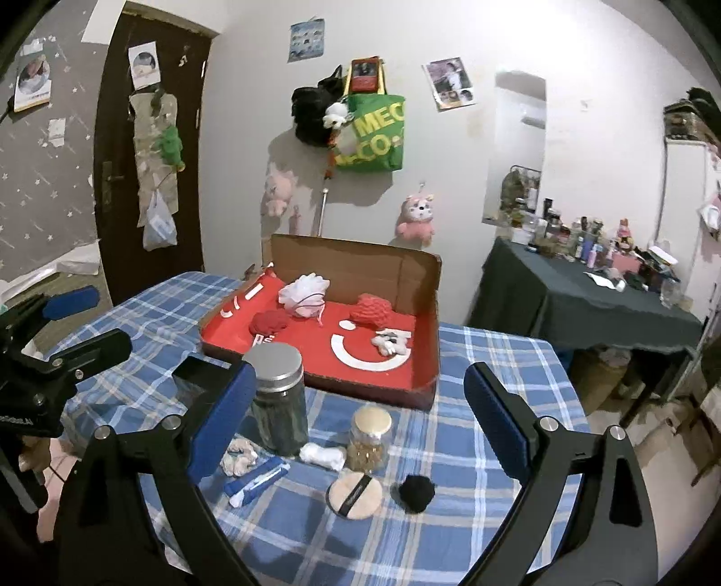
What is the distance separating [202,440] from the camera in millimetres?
62

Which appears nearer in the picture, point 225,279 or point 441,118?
point 225,279

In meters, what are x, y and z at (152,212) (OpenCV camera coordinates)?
(-1.080, -0.394, 1.131)

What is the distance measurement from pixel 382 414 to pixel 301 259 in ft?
1.330

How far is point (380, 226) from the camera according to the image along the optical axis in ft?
4.719

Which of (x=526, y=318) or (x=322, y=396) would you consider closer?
(x=322, y=396)

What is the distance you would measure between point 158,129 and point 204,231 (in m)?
0.813

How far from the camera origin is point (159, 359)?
0.366 meters

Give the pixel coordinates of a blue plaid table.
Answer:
(472, 356)

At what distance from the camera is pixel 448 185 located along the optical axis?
4.184 ft

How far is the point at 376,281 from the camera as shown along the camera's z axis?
562 millimetres

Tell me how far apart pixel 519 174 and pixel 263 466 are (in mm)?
1510

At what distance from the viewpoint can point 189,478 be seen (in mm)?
46

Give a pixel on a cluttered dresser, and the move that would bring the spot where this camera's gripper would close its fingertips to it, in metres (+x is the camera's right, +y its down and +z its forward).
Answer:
(586, 311), offset (0.747, 0.042, 0.553)

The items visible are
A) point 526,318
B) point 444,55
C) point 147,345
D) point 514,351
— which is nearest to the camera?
point 147,345

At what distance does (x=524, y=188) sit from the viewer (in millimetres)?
1178

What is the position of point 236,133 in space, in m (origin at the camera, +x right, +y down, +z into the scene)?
(-0.739, -0.934, 1.387)

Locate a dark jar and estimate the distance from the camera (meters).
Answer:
(280,399), 0.226 meters

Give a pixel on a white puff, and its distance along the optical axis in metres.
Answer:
[304, 291], 0.514 metres

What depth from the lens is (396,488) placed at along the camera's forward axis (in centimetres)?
23.6

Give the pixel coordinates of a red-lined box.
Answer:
[424,316]

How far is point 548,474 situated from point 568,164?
5.324 ft
